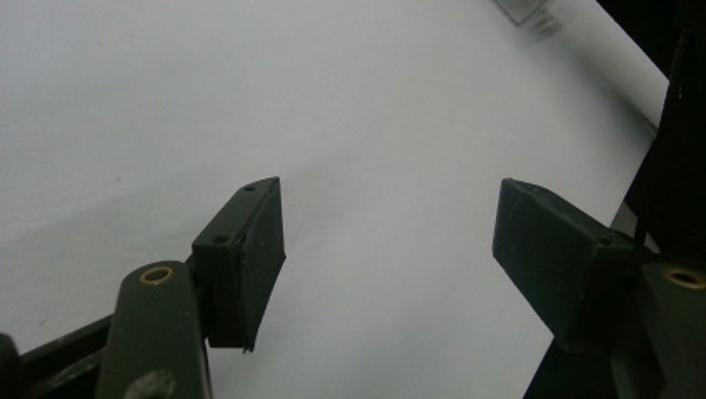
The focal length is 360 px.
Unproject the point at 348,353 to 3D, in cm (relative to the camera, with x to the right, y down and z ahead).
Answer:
(-0.2, 6.4, 15.0)

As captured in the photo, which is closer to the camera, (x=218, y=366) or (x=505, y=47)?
(x=218, y=366)

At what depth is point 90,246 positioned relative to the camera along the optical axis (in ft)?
0.414

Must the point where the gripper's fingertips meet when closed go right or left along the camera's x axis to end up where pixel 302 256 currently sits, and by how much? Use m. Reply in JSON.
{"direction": "left", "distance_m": 0.032}

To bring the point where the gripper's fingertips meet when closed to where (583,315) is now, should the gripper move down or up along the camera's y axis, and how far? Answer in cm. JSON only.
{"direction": "down", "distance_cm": 2.2}

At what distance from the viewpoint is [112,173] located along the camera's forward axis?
13.9 centimetres

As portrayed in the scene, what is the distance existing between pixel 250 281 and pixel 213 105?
119 millimetres

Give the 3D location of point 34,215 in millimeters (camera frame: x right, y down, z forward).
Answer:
(-109, 5, 123)

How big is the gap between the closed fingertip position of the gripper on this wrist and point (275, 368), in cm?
7.7

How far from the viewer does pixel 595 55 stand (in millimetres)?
393

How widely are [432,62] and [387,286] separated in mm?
171

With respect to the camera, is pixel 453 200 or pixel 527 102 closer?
pixel 453 200

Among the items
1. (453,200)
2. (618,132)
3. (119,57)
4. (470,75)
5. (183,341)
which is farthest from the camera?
(618,132)

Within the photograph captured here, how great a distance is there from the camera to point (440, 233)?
0.197 meters

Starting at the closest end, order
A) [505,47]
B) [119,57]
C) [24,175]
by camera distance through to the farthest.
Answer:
[24,175] < [119,57] < [505,47]

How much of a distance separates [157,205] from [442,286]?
0.446 ft

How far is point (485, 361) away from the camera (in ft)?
0.579

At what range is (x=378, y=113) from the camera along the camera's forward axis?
8.44 inches

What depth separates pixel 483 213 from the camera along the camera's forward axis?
219 millimetres

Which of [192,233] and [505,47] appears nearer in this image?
[192,233]

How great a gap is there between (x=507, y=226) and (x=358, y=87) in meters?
0.140

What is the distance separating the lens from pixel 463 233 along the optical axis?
0.205 metres

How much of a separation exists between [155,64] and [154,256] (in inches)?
3.60

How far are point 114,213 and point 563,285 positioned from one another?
0.147 m

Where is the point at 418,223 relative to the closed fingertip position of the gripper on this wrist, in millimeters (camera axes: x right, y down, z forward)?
(25, 11, 82)

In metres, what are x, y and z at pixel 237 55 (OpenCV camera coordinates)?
(-0.060, -0.075, 0.187)

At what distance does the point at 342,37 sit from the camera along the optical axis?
22.8 cm
